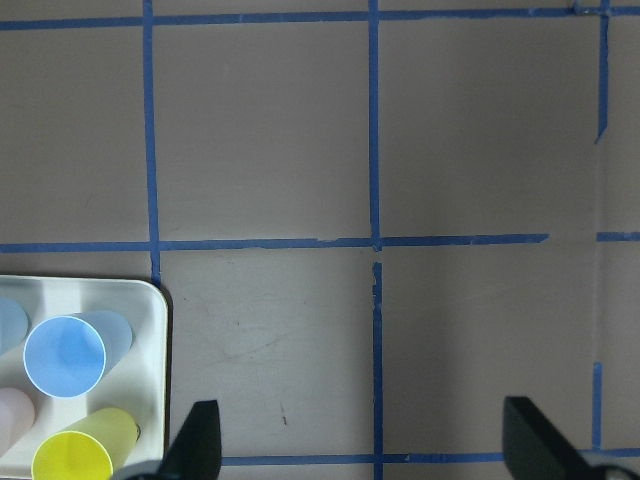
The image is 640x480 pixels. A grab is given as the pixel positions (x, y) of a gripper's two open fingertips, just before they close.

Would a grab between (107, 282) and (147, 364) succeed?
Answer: No

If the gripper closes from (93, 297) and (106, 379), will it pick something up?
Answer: Yes

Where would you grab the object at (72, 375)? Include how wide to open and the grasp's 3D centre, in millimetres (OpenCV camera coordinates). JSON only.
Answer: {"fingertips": [[78, 301], [119, 375]], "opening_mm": 90, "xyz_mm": [-238, 103, 494]}

